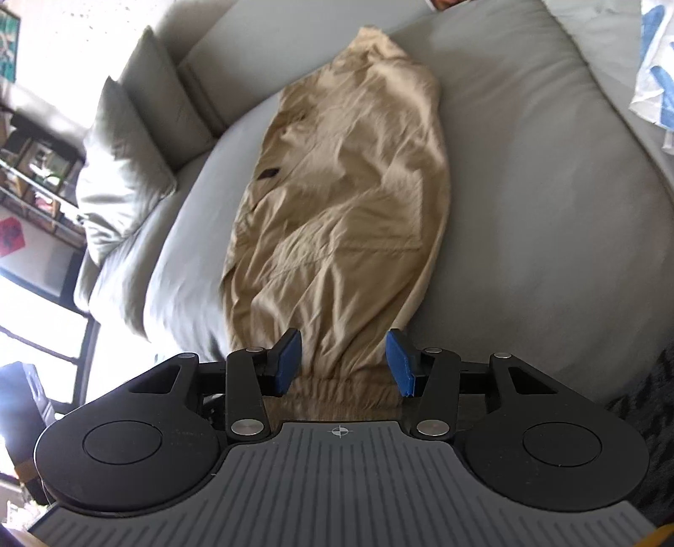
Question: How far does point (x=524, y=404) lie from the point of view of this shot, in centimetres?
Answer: 6.1 centimetres.

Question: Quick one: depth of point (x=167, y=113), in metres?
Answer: 0.749 metres.

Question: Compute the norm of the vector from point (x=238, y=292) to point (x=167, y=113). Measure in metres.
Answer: 0.788 metres.

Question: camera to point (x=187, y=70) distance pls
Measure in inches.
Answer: 28.6 inches.

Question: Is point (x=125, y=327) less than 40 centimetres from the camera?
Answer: No.

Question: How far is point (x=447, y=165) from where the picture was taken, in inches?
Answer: 9.5 inches.

